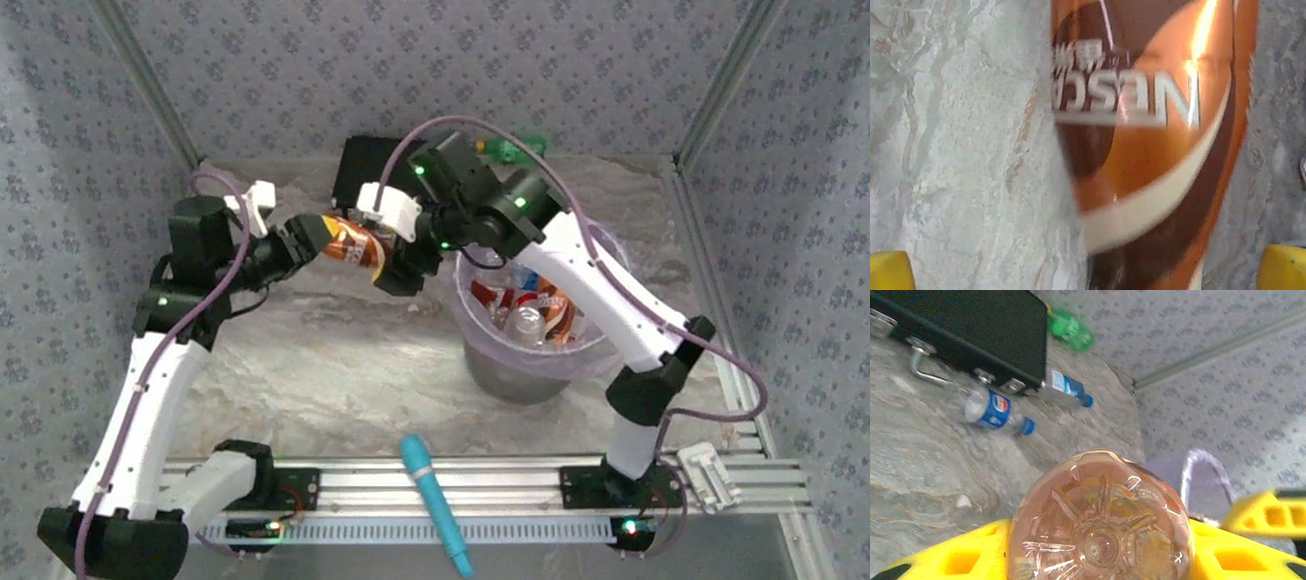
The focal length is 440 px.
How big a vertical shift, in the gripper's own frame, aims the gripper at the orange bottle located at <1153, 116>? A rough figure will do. 25 mm up.
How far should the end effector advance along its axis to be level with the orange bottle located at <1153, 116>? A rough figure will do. ~24 mm.
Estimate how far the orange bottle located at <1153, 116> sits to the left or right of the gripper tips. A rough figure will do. 16 mm to the right.
